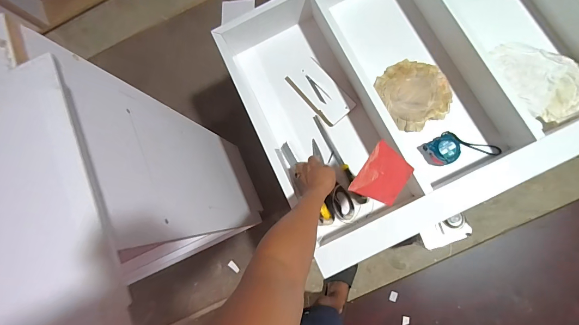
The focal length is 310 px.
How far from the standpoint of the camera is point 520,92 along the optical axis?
718 millimetres

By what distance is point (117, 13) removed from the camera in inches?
64.40

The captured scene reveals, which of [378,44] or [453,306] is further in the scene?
[453,306]

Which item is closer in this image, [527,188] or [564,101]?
[564,101]

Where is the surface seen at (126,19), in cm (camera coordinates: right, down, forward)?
(-85.8, -76.0, 165.2)

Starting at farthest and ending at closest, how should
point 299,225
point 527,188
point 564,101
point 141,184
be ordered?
point 527,188 → point 564,101 → point 141,184 → point 299,225

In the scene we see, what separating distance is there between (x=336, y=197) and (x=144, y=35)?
4.098ft

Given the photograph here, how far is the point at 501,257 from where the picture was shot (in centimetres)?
116.2

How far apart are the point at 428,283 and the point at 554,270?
48.7 cm

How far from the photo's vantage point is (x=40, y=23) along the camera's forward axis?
5.160ft

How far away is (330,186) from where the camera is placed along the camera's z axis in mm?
611

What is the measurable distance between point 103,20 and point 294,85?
1401 millimetres

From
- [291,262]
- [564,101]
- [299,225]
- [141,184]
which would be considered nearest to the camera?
[291,262]

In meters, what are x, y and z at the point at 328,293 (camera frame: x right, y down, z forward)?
(0.156, 0.514, 1.226)

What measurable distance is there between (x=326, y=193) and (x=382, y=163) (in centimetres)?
12.2

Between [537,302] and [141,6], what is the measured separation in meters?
2.243

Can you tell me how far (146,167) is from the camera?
57.4 centimetres

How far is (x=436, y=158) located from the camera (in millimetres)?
721

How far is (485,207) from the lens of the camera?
114.6 cm

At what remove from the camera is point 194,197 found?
0.705m

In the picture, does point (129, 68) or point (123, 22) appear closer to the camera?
point (129, 68)

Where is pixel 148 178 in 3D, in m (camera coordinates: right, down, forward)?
(-0.249, 0.027, 0.567)

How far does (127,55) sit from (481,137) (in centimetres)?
150.6
